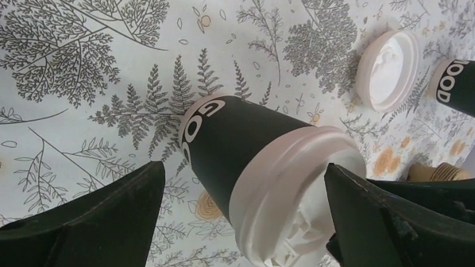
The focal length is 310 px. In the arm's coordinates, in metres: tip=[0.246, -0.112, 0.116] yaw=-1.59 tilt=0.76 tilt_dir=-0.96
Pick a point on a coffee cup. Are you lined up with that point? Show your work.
Coffee cup: pixel (238, 150)
Going straight down, the gripper lands at: (245, 170)
Error right in the picture: about 0.010 m (as if seen from straight overhead; perspective puts the point's pixel left of the landing spot)
Error up in the picture: about -0.001 m
Picture right, in the arm's axes = (cos(yaw), sin(yaw)) = (cos(-1.59), sin(-1.59)) = (-0.019, -1.000)
Picture up, in the arm's axes = (-sin(yaw), cos(yaw)) = (1.000, -0.019)
Move = error right * picture right + error up * picture up = 0.010 * (-0.019, -1.000) + (-0.001) * (1.000, -0.019) = (-0.001, -0.010) m
New position = tip + move = (0.246, -0.112) + (-0.001, -0.010) = (0.245, -0.122) m
Length of the move = sqrt((-0.001)^2 + (-0.010)^2) = 0.010 m
Lined up (within 0.02 m)? 0.010 < 0.02, so yes
